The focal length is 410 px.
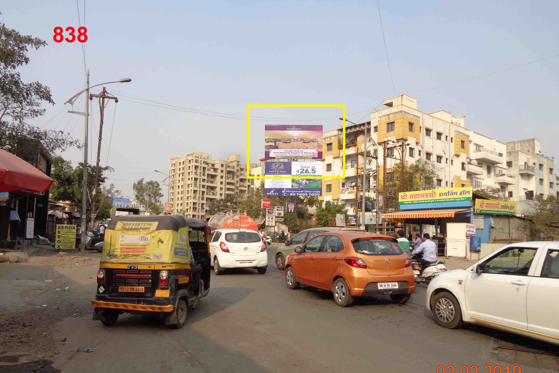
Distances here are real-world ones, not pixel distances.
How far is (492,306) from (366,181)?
145 ft

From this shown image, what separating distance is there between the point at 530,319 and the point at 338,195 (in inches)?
1994

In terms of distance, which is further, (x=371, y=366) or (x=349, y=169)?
(x=349, y=169)

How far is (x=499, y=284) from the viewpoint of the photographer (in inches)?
241

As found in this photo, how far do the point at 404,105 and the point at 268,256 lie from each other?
3367 cm

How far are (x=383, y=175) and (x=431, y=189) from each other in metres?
5.59

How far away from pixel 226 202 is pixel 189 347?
72.5 metres

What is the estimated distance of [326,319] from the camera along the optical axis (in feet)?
25.6

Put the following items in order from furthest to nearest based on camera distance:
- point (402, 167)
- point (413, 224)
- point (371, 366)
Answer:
point (402, 167) → point (413, 224) → point (371, 366)

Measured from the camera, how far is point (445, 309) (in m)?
7.07

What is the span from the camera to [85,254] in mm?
21062

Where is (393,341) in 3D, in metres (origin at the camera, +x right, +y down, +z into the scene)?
(1.76, 2.40, 6.31)

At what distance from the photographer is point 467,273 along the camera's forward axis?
6.80 m

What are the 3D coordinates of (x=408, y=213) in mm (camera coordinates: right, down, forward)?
(8408, 1796, 26625)

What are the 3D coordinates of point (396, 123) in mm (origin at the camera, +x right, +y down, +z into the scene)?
(14145, -7672, 49500)

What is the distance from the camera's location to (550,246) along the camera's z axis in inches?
227

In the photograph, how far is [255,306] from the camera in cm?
901

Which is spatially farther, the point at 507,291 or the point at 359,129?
the point at 359,129

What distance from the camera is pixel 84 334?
6574mm

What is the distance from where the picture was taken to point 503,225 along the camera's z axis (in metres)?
25.0

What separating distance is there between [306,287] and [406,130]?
40722 millimetres

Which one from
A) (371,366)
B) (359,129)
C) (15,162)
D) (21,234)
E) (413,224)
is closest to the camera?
(371,366)

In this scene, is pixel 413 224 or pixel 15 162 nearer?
pixel 15 162
